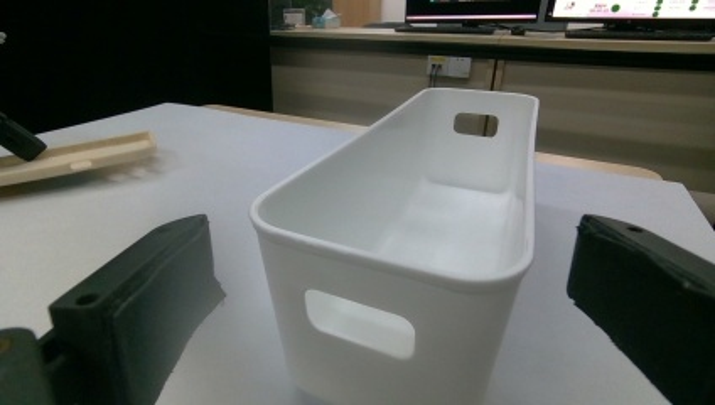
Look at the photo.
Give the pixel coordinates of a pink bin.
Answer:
not in view
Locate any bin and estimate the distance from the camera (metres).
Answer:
<405, 245>, 0.278 metres
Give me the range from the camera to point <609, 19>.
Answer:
1.429 metres
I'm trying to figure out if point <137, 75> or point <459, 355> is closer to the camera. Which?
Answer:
point <459, 355>
